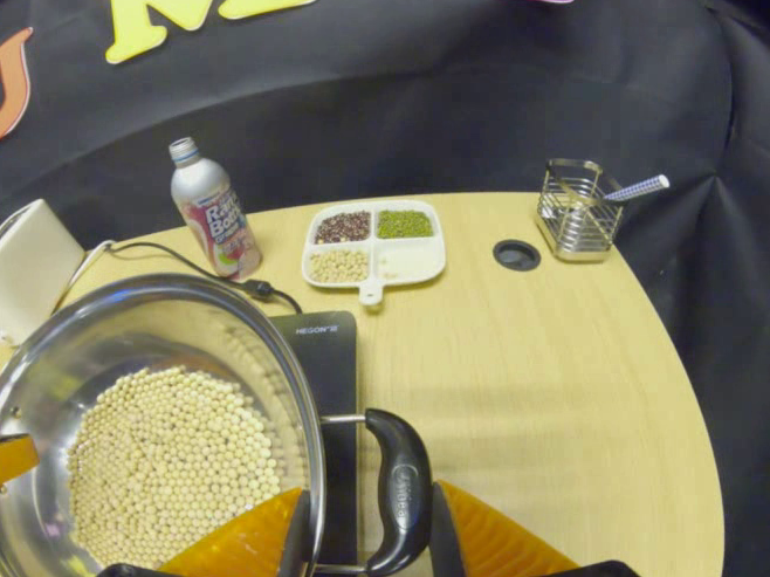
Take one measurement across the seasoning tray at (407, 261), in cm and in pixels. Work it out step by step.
Real span ~ 16.0 cm
Edges: (302, 257), (443, 248)
Span in the image = sqrt((443 - 302)**2 + (257 - 248)**2) = 141 px
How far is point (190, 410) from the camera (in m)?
0.23
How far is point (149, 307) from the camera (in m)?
0.22
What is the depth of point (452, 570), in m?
0.08
